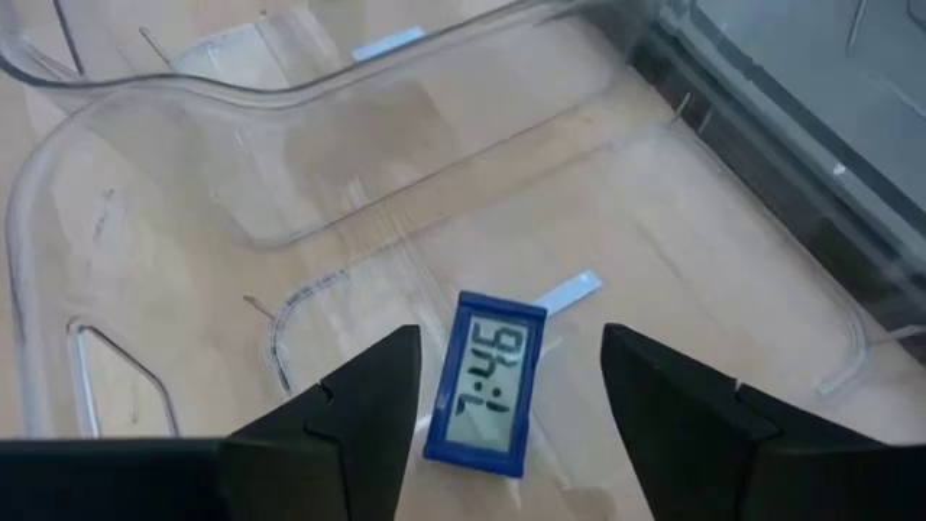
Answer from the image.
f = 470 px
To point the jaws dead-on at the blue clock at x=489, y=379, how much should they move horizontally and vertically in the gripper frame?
2 millimeters to the left, then 43 millimeters down
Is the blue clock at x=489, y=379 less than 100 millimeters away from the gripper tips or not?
yep
